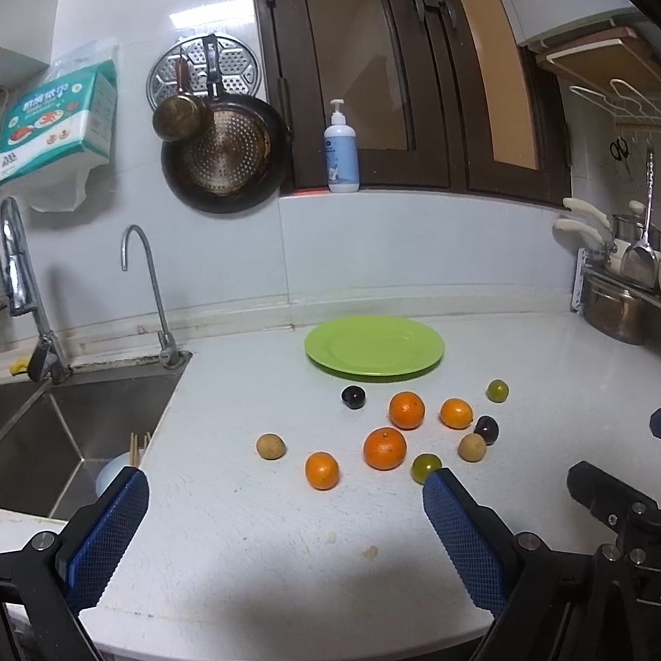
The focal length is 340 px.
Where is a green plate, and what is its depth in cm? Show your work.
Pixel: (376, 347)
Opposite edges: (305, 346), (444, 346)
Size in the image = 444 - 305 = 139 px
Real size ≈ 21.5 cm
Distance from the camera = focal length × real size / size in the image = 340 × 21.5 / 139 = 52.6 cm
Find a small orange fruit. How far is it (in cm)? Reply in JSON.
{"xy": [386, 444], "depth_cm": 29.2}
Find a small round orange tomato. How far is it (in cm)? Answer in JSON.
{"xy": [456, 412], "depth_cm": 32.8}
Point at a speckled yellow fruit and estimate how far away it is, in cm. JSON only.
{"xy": [269, 446], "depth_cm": 32.7}
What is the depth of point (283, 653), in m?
0.164
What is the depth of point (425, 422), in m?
0.357
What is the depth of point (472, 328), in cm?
56.8
